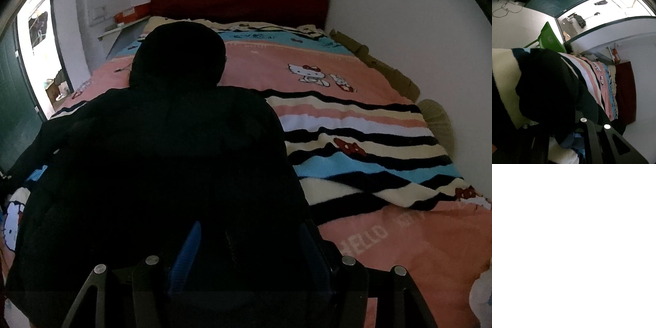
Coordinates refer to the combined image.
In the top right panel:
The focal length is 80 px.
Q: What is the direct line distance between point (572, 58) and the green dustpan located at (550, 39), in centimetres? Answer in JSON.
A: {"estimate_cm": 23.4}
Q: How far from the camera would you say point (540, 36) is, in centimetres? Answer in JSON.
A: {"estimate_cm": 47.5}
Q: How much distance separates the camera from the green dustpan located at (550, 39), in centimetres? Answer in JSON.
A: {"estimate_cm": 41.5}
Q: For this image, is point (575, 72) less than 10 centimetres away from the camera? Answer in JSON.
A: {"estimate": false}
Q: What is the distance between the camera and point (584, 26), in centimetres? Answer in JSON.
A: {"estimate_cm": 170.3}
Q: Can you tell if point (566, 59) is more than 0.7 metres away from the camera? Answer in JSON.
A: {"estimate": false}
